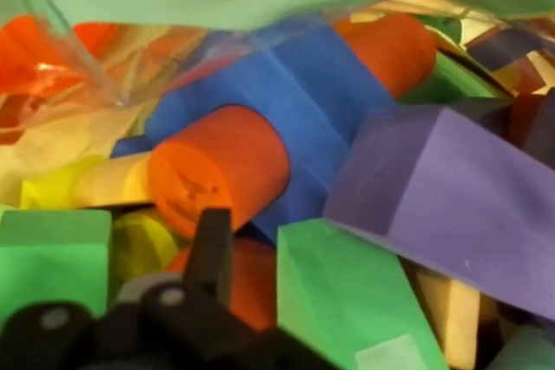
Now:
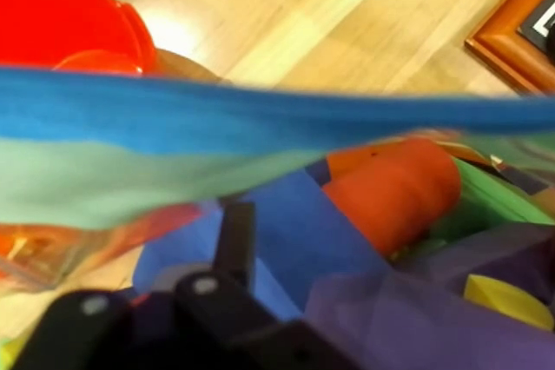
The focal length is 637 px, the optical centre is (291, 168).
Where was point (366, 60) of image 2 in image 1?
out of view
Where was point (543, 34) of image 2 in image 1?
out of view
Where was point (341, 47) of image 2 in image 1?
out of view
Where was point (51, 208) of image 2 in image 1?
[208, 2]
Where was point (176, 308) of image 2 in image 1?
on the gripper
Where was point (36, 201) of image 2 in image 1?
out of view
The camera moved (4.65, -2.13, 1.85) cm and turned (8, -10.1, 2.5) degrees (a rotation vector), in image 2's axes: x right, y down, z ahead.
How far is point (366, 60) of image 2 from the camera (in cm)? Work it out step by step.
Match in image 1: out of view, so can't triangulate
Depth ≈ 36.6 cm
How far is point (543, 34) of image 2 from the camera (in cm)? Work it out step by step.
Match in image 1: out of view, so can't triangulate
Depth ≈ 32.9 cm
